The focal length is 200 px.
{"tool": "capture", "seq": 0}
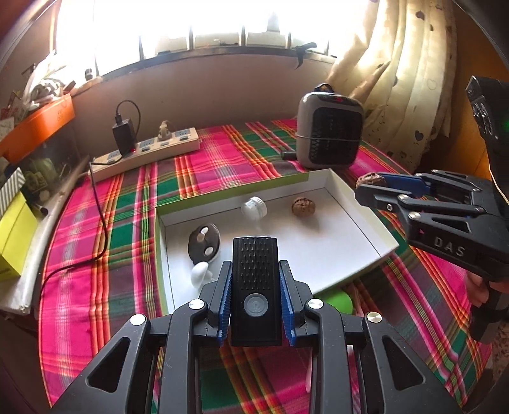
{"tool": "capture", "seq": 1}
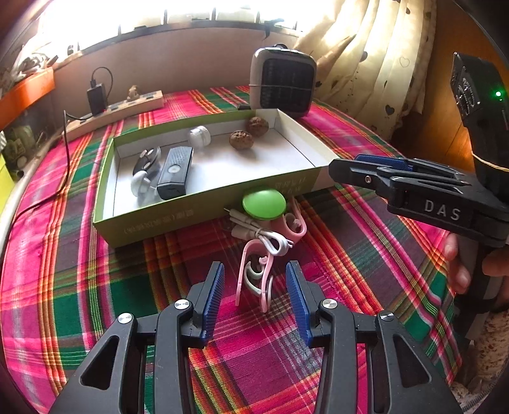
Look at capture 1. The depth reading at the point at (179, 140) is 23.3 centimetres.
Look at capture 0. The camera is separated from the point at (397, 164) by 37.4 centimetres.
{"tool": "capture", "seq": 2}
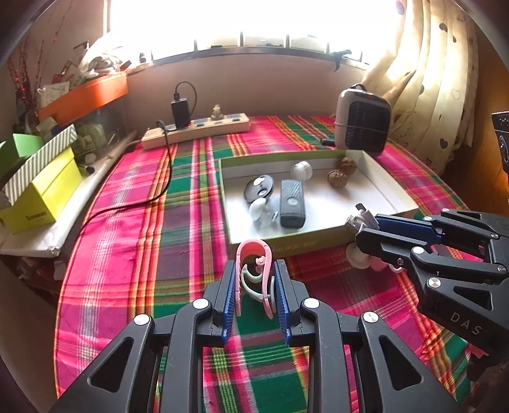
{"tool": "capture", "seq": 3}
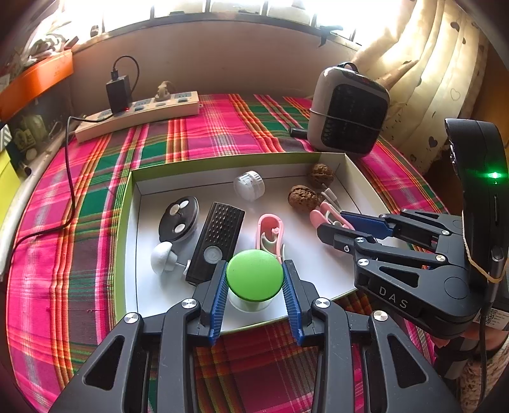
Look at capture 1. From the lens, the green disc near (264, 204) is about 14.3 centimetres away.
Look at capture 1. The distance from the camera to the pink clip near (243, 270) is 12.5 centimetres.
